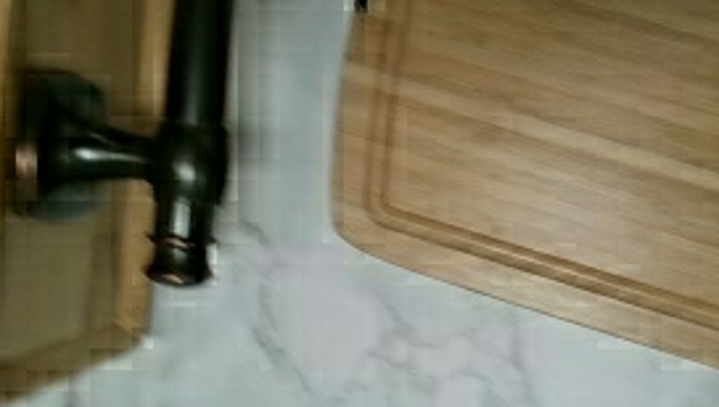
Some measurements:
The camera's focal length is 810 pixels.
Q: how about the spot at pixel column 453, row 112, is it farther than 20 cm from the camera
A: Yep.
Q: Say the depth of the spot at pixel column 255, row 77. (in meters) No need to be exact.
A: 0.38 m.
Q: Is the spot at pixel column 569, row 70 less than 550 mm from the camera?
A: Yep.
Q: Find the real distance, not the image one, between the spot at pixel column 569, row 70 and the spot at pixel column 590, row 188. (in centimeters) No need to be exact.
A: 5 cm.
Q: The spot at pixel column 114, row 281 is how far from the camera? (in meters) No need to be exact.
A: 0.36 m.
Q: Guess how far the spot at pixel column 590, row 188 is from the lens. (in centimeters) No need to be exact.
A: 34 cm.
